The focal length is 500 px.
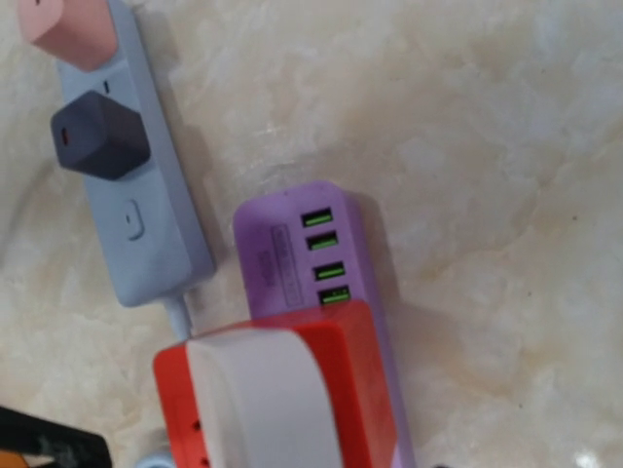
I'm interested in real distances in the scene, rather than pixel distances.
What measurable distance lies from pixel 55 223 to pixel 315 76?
17.1 centimetres

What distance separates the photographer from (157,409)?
244 millimetres

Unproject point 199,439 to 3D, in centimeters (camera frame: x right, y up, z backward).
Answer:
(-3.1, -5.9, -13.5)

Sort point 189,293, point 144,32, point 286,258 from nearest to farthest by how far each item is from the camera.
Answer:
point 286,258 < point 189,293 < point 144,32

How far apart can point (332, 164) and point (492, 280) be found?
0.288 ft

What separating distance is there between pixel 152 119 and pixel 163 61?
0.04 m

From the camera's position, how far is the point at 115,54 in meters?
0.24

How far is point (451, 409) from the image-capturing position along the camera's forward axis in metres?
0.20

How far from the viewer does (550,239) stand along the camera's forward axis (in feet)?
0.65

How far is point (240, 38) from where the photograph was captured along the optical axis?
0.809 ft

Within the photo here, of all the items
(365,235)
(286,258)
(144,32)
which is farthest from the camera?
(144,32)

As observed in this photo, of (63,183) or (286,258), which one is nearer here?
(286,258)

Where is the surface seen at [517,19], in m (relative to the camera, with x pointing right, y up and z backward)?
(0.097, 0.099, -0.208)

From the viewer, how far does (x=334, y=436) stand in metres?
0.09

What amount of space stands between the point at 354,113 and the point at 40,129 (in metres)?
0.20

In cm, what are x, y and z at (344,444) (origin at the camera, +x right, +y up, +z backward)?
(1.0, -5.6, -12.6)

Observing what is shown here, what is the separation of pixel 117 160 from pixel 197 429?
0.418 feet

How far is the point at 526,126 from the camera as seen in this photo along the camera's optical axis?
0.667 feet

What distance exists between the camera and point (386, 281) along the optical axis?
21.6cm

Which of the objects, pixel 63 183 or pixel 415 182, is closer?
pixel 415 182

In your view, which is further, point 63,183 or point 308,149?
point 63,183

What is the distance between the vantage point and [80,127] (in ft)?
0.64

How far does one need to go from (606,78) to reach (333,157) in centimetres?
12.9
